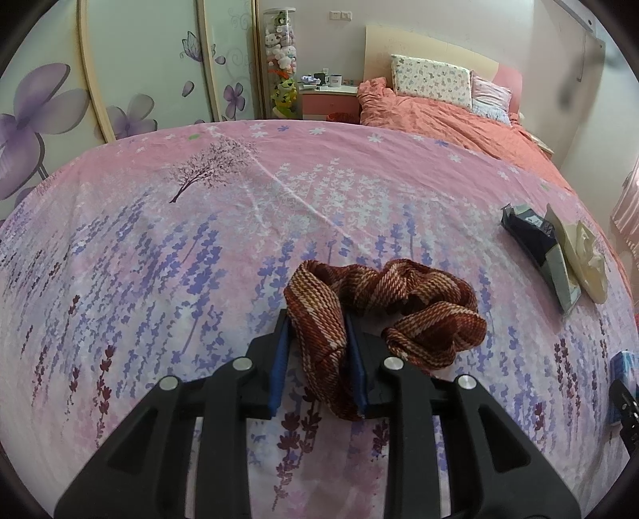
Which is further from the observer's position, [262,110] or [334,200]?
[262,110]

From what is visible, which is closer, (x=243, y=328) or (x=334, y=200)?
(x=243, y=328)

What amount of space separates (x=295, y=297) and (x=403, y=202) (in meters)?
0.14

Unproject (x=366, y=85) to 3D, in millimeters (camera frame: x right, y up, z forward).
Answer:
(344, 1252, 1406)

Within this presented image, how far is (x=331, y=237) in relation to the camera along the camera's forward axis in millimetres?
173

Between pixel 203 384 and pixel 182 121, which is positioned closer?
pixel 203 384

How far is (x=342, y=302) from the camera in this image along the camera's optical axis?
0.387 ft

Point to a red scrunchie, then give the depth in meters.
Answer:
[385, 305], 0.111 meters

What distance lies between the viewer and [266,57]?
4.697ft

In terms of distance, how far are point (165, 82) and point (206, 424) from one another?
49.97 inches

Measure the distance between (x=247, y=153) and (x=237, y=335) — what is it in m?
0.21

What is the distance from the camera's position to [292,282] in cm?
11.9

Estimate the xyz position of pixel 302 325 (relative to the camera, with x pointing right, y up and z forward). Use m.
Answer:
(-0.007, -0.028, 0.104)

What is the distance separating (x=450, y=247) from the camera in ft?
0.56

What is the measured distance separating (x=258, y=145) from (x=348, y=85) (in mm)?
1885

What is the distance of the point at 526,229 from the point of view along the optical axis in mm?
156

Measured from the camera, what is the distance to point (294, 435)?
0.311 ft

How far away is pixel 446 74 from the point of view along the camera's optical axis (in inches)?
50.41
